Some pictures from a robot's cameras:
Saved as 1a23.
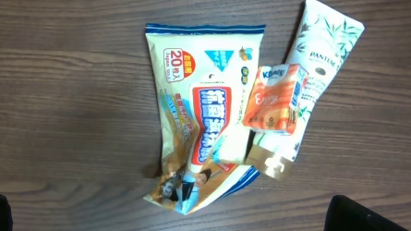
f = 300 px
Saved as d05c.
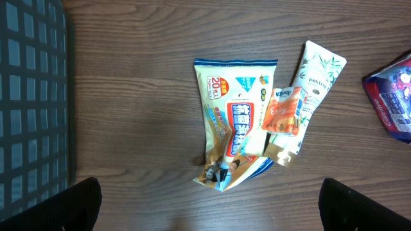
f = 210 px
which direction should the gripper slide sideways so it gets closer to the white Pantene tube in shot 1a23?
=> right
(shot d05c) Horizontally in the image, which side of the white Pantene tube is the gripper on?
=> left
